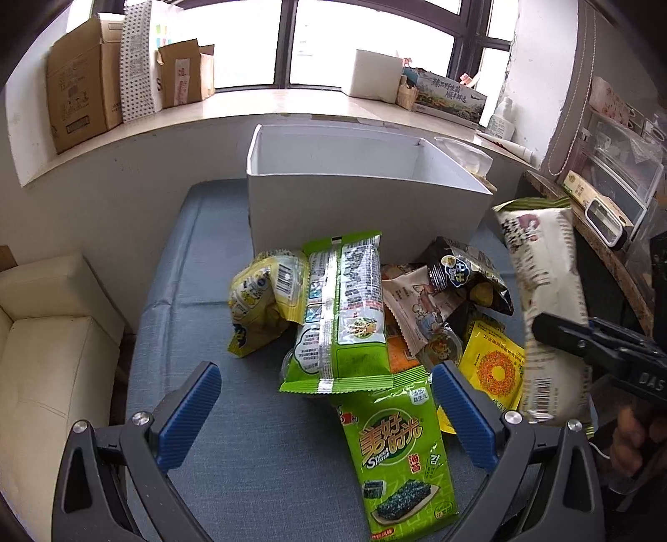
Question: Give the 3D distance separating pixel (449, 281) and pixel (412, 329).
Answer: roughly 67 millimetres

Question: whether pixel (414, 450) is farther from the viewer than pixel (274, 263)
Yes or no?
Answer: No.

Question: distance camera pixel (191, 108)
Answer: The camera is 445 millimetres from pixel (191, 108).

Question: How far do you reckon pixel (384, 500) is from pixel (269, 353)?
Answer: I get 161 millimetres.

